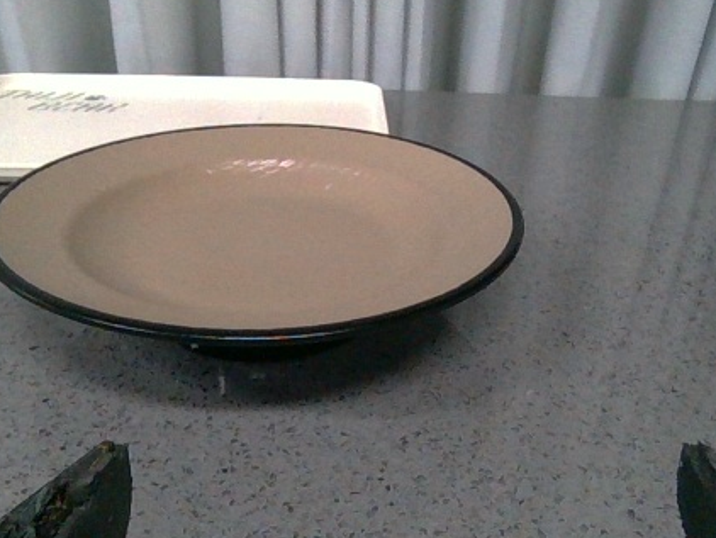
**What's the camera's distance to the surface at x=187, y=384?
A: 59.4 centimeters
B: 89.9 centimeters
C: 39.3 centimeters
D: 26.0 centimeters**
D

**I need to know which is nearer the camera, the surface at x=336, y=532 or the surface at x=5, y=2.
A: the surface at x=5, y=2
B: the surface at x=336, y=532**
B

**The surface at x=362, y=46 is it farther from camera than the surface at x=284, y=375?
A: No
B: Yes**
B

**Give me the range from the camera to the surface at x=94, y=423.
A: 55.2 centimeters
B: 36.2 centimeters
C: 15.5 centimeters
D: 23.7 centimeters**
D

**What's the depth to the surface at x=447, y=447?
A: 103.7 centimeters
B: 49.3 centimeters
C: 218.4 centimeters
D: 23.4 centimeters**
D

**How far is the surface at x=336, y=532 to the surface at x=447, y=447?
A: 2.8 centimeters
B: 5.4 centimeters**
B

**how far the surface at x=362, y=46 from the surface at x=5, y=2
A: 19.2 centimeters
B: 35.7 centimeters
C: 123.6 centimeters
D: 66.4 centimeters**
B

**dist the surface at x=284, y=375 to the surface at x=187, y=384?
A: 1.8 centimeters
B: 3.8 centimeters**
B

